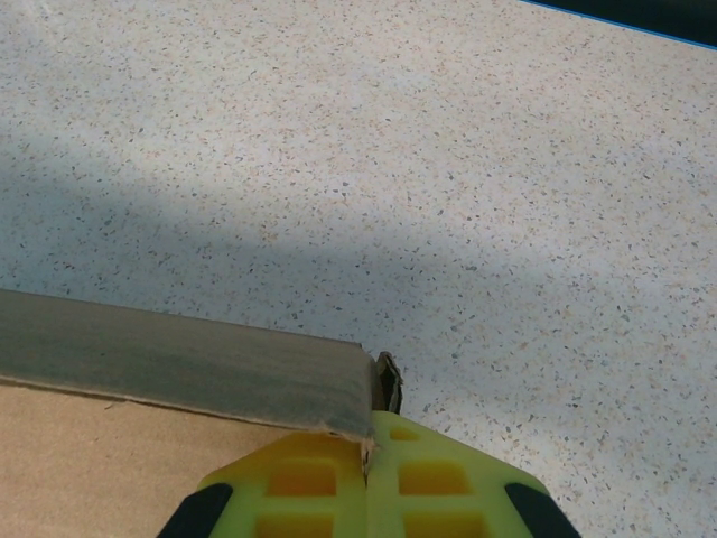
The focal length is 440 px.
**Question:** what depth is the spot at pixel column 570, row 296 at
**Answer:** 0.285 m

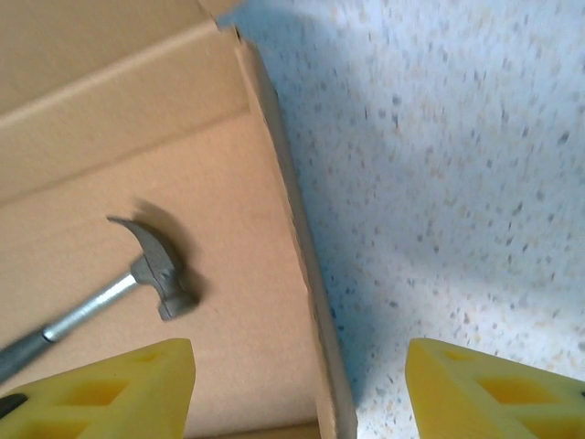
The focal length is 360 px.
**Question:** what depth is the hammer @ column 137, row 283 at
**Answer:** 0.195 m

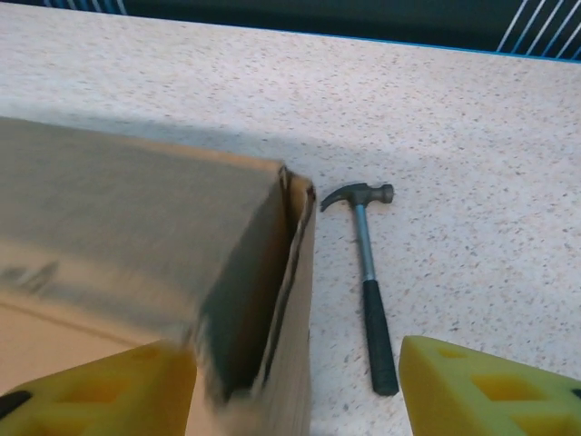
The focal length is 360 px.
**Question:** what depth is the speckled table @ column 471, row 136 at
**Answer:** 0.365 m

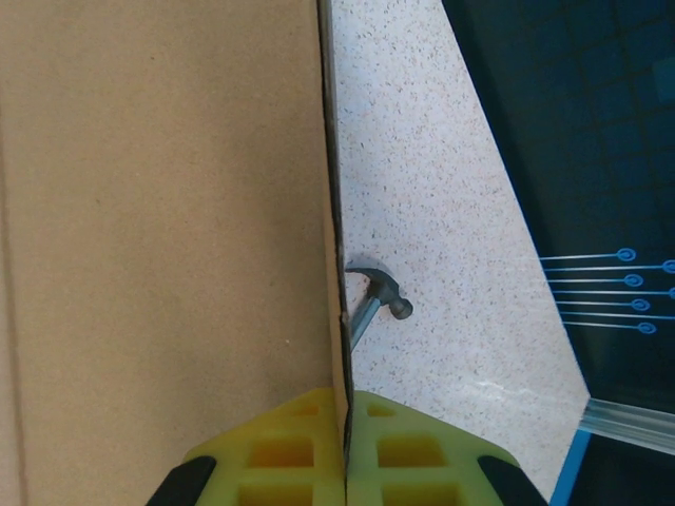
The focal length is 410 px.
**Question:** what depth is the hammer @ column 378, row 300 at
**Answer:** 0.312 m

